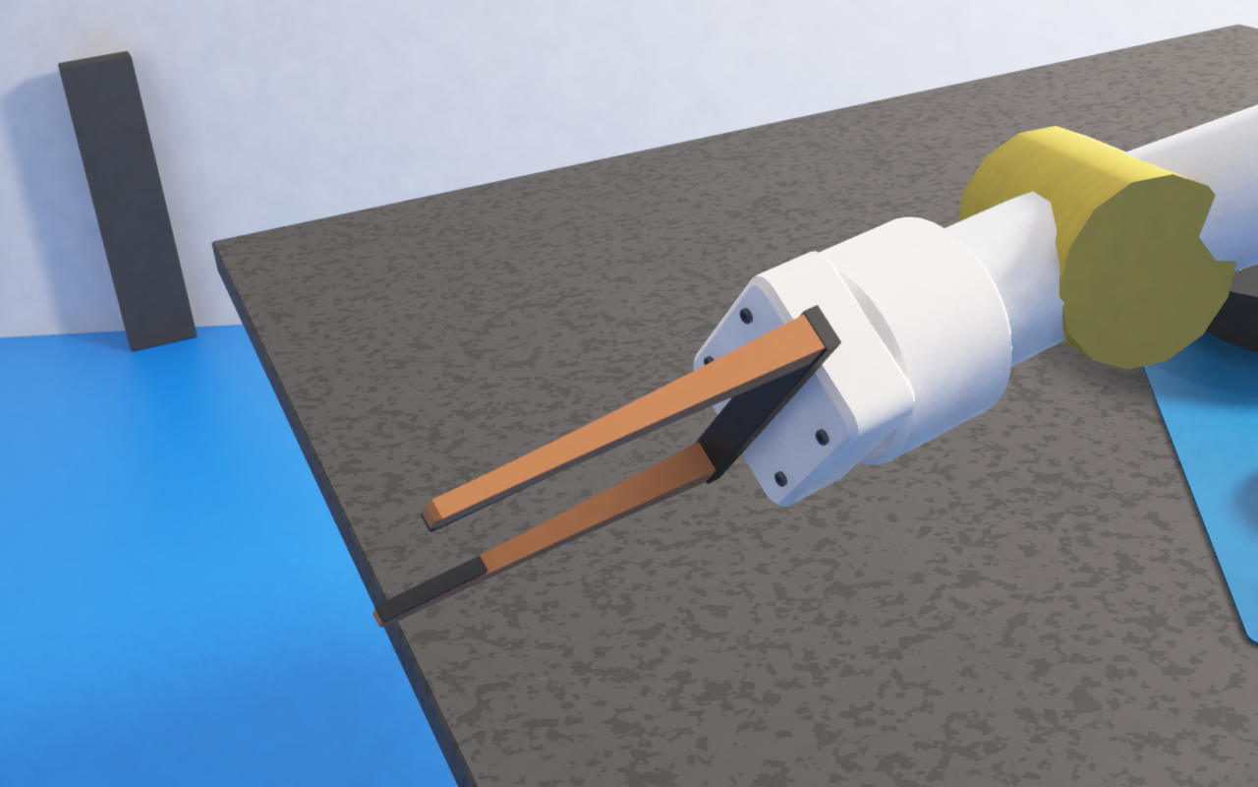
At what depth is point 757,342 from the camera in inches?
17.84

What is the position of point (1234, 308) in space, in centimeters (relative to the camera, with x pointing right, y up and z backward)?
(34.3, 4.8, -93.4)

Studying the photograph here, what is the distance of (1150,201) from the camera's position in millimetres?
527

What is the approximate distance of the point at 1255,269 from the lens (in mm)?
1059

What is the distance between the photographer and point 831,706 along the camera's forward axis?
0.687 metres

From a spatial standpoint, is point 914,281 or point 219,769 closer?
point 914,281

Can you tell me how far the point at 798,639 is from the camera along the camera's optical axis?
0.736 metres

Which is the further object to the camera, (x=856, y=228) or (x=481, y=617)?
(x=856, y=228)

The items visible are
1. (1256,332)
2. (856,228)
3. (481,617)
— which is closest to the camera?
(481,617)

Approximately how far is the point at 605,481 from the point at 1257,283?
44.5 cm

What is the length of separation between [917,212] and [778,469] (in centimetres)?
77.3

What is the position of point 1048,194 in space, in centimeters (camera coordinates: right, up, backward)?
(13.9, 6.6, -54.6)

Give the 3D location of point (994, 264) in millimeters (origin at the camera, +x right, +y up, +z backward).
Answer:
(115, 41, -521)

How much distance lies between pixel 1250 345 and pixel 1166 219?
46.0 centimetres

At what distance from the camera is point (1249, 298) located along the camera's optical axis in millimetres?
918

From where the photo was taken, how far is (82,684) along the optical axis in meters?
2.471

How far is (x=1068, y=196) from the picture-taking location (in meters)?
0.536

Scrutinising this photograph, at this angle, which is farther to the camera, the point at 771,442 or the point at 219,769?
the point at 219,769

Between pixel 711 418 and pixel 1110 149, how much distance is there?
0.428 metres

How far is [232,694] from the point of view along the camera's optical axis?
239.9 centimetres

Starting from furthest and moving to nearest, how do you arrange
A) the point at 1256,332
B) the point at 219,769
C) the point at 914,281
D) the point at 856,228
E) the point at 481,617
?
the point at 219,769 > the point at 856,228 > the point at 1256,332 > the point at 481,617 > the point at 914,281

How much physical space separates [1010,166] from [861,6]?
9.425ft
